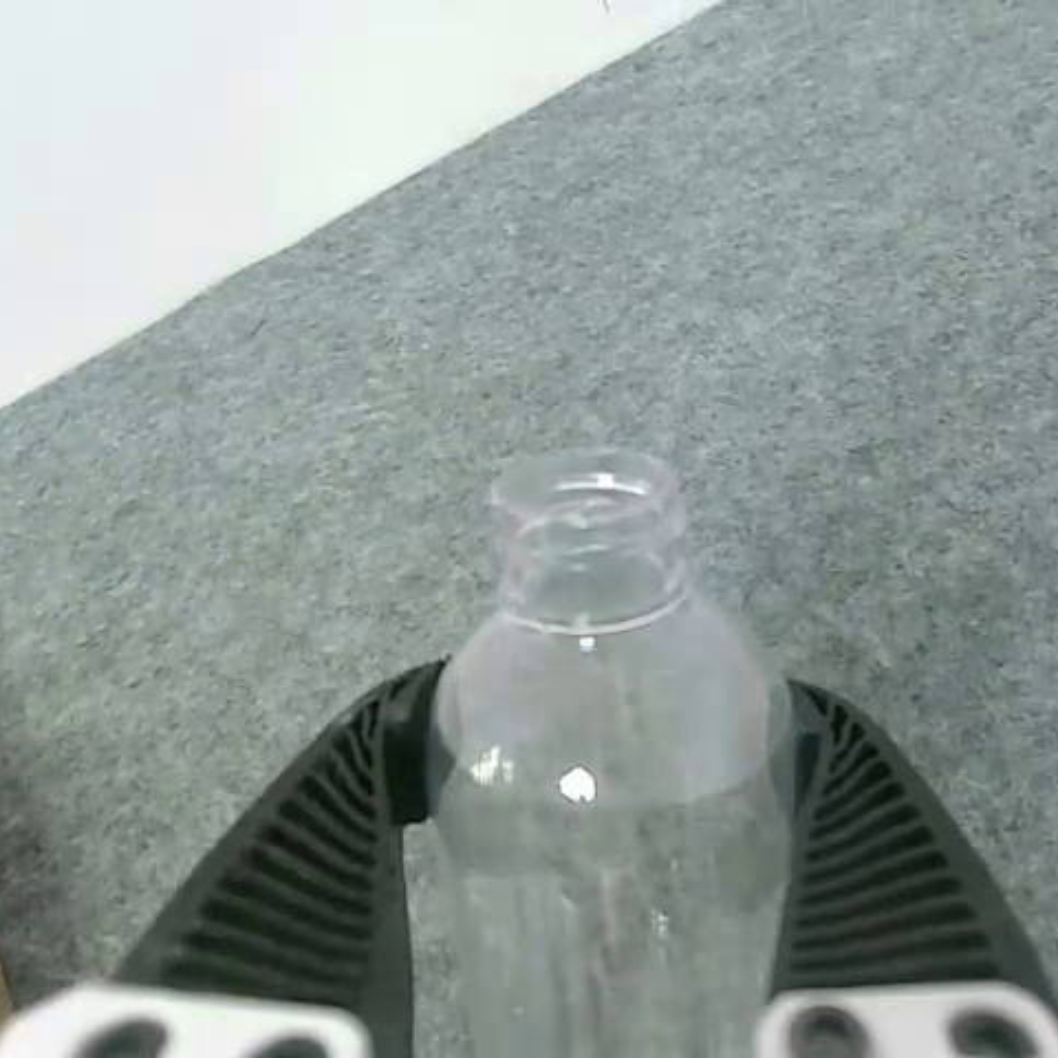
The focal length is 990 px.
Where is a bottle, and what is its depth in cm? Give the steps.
Pixel: (611, 728)
Edge pixels: (430, 753), (790, 753)
Size in pixels = 790 - 430 = 360 px
True size: about 4.3 cm
Distance from the camera = focal length * true size / size in pixels = 990 * 4.3 / 360 = 11.8 cm
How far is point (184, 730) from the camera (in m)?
0.304
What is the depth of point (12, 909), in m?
0.281
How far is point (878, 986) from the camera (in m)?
0.082
